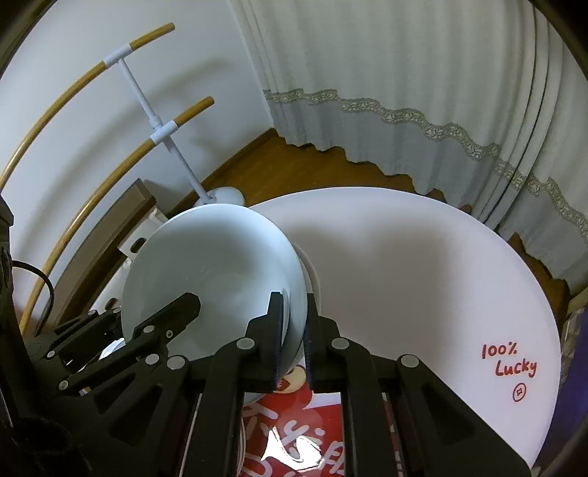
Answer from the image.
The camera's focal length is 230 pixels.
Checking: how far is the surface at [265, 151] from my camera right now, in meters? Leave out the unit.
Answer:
1.562
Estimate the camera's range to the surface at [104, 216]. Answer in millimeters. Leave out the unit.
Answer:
982
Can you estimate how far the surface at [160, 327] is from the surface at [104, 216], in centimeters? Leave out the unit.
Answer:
132.0
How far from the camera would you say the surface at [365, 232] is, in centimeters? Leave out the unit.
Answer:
23.5
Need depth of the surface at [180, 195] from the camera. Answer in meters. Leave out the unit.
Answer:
1.378
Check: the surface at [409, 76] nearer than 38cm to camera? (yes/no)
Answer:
No
